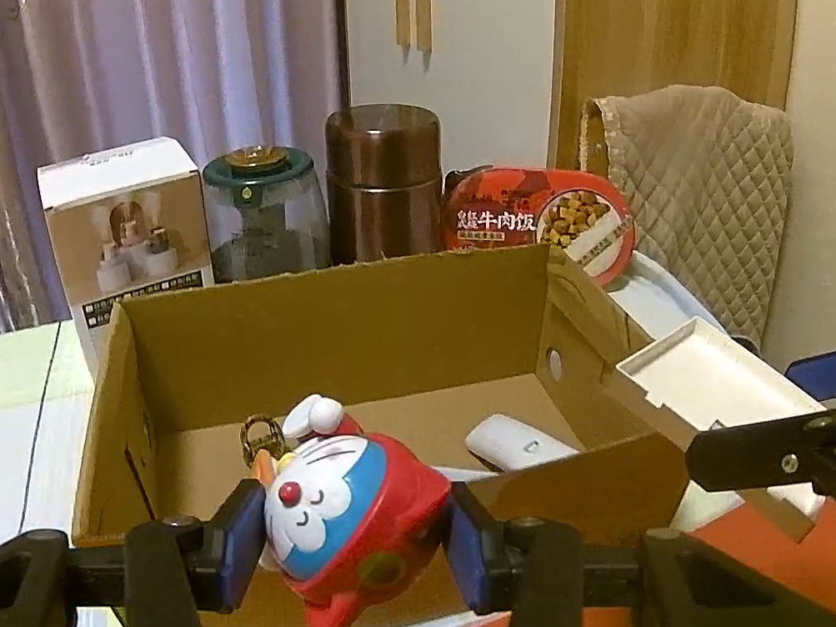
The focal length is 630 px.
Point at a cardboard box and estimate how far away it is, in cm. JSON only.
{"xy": [123, 213], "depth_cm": 46.7}
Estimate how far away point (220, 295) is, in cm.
42.9
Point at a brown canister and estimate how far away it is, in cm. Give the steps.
Location: (382, 152)
Opposite edges: (326, 185), (441, 181)
Span in pixels = √((441 − 326)² + (185 − 181)²) = 115 px
True span ≈ 10.7 cm
Distance from the camera = focal length × true span ÷ span in pixels = 630 × 10.7 ÷ 115 = 58.6 cm
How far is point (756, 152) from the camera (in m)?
0.74
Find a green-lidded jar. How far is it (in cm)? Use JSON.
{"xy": [262, 194], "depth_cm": 51.9}
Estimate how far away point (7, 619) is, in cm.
6.3
